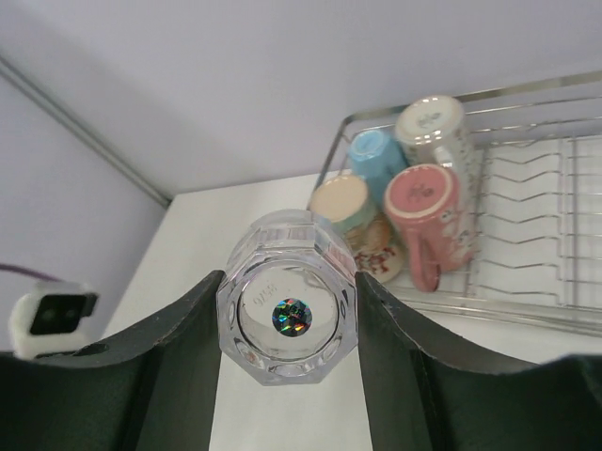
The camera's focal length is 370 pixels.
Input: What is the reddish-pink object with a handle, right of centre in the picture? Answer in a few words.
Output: A mug
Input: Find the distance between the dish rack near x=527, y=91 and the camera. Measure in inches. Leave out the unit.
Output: 19.1
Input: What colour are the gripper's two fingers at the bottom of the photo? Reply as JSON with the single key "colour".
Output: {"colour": "black"}
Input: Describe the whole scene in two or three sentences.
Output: A gripper with two dark fingers holds a clear, faceted object with a small multicoloured spot at its centre, above a white surface. Behind it, a wire rack holds several mugs and cups at its left end, while the rest of the rack in view is empty. Plain pale walls form the background, and part of a white and dark object shows at the left edge.
